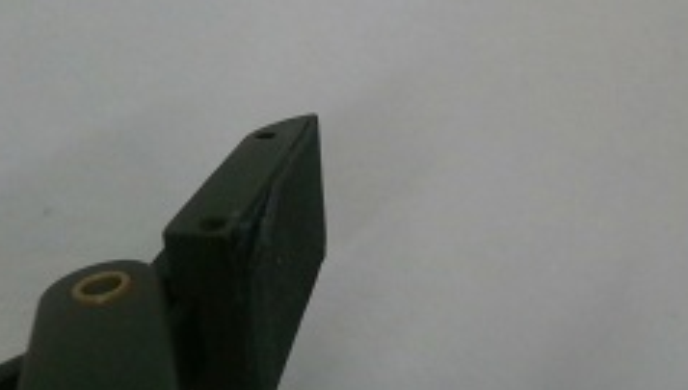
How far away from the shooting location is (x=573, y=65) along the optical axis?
21.1 centimetres

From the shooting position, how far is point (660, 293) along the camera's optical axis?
185 mm

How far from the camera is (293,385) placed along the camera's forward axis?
0.150 m

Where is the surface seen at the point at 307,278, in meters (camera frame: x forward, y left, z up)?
(0.098, 0.005, -0.013)

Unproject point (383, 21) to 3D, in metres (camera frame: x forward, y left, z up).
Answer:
(0.196, -0.013, 0.055)

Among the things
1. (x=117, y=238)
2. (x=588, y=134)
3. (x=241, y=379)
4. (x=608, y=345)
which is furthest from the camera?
(x=588, y=134)

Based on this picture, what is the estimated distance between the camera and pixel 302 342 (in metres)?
0.154

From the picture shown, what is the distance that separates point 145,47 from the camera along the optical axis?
6.76 inches

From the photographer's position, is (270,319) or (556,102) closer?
(270,319)

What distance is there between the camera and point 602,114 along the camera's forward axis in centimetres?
20.7

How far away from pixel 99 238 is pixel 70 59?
4.7 cm

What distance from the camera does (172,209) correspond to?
0.158 m

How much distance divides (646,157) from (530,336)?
8.2 cm

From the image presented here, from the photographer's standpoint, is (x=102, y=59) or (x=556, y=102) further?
(x=556, y=102)

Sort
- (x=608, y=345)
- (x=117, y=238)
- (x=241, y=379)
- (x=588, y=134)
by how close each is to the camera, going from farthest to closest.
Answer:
(x=588, y=134)
(x=608, y=345)
(x=117, y=238)
(x=241, y=379)

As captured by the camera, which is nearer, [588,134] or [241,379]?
[241,379]

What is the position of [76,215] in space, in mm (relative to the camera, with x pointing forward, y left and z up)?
(152, 59, -4)

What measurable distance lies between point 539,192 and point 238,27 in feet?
0.331

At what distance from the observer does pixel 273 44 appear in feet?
0.598

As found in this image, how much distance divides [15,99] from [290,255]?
0.102 metres

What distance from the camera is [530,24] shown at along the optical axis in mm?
213

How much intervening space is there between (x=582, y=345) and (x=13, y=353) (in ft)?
0.447
